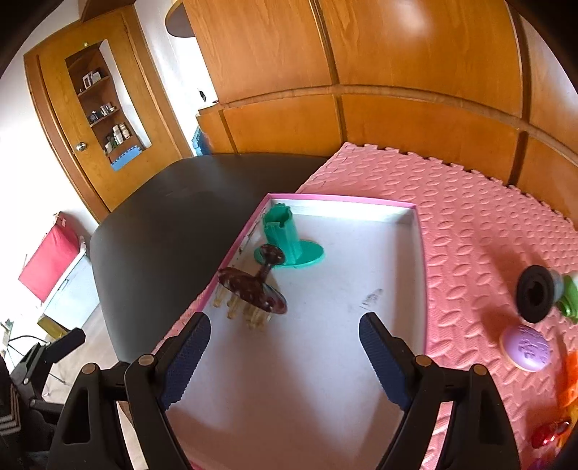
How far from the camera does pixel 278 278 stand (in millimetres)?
225

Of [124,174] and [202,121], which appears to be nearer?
[202,121]

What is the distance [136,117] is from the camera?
1239 millimetres

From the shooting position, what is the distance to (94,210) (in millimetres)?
1218

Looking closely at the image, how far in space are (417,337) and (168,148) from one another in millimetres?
2037

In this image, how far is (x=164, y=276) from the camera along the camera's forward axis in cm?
30.6

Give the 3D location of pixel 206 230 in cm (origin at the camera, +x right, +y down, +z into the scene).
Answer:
(-13.1, -3.8, 36.0)

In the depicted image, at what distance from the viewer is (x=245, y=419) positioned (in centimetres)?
13.7

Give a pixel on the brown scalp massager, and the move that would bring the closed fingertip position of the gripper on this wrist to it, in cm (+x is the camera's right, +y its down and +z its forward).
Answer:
[253,293], offset (-2.3, -0.7, 2.9)

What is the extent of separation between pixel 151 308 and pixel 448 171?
52.1cm

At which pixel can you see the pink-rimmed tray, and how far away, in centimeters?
[418,253], 18.5 centimeters

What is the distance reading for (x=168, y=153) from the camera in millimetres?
1587

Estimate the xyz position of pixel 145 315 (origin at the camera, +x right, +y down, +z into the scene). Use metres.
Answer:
(-0.194, 0.087, 0.258)

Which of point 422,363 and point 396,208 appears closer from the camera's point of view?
point 422,363

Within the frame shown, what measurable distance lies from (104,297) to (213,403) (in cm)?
35.9

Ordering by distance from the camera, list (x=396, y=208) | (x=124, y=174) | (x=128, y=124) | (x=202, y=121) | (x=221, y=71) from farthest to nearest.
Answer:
(x=128, y=124), (x=124, y=174), (x=202, y=121), (x=221, y=71), (x=396, y=208)

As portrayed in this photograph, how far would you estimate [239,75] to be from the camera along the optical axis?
43.1 cm

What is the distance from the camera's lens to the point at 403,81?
10.25 inches

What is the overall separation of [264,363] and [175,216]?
392mm

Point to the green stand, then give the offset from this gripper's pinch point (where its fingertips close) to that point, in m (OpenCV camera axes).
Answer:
(285,239), offset (0.000, -0.049, 0.073)
